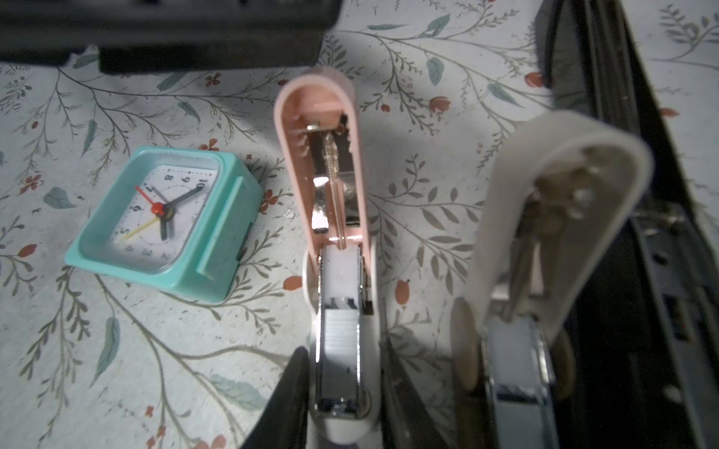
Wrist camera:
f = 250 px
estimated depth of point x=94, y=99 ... 20.3 centimeters
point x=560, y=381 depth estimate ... 7.0 centimeters
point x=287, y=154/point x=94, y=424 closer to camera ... point x=287, y=154
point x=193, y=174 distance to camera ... 12.4 centimeters
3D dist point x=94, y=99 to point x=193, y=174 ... 16.6 centimeters
